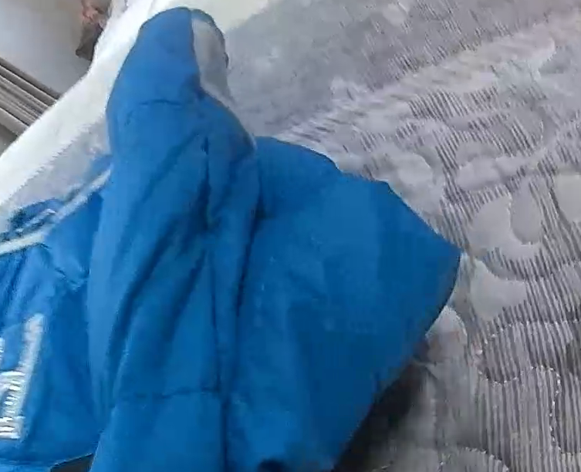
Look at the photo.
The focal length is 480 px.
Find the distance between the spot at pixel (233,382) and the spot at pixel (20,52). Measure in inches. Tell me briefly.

That's roughly 107.5 inches.

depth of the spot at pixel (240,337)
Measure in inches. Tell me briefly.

Estimated at 3.7 inches.

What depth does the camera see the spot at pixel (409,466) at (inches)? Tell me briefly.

It's 4.9 inches away.

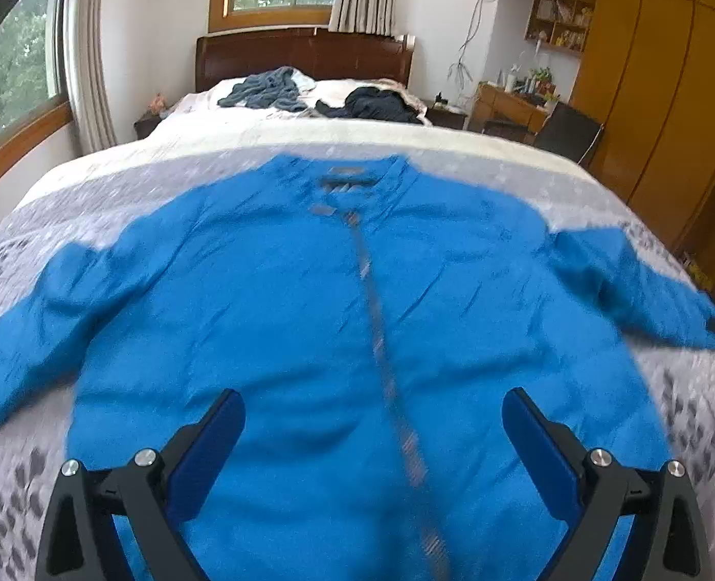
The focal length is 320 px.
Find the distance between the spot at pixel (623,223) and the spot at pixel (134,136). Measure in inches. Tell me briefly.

That's roughly 119.8 inches.

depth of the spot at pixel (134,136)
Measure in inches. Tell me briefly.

Estimated at 75.1 inches.

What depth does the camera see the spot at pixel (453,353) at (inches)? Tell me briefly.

It's 8.2 inches away.

